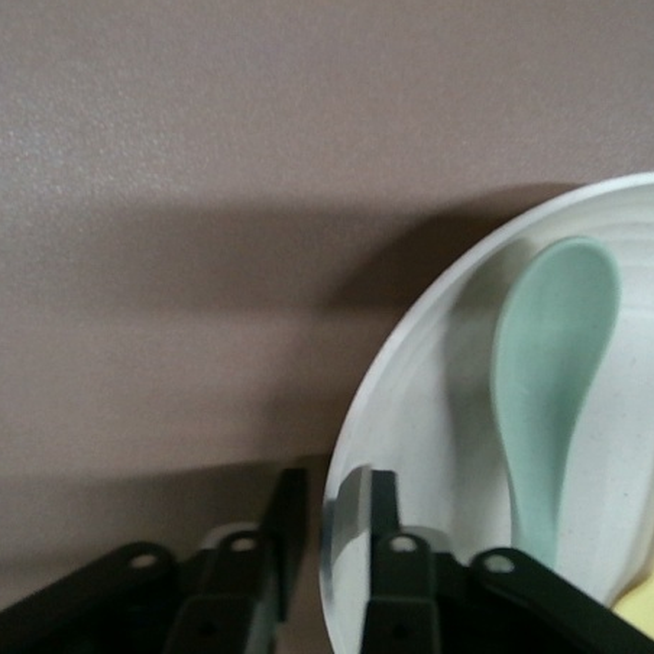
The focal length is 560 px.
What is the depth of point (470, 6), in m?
0.155
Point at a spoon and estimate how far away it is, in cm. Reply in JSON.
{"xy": [557, 317], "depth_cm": 15.5}
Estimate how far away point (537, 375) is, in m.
0.160
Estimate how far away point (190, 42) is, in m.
0.140
